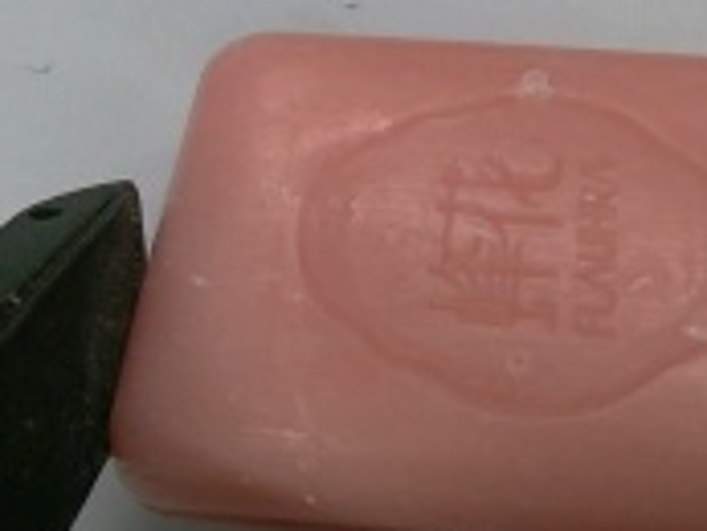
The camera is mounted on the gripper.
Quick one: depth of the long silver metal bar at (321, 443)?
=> I can't tell, because I don't see any long silver metal bar.
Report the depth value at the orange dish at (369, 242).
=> I'd need a view that shows the orange dish, and this one doesn't.
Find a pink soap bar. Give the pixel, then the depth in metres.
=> (525, 300), 0.083 metres
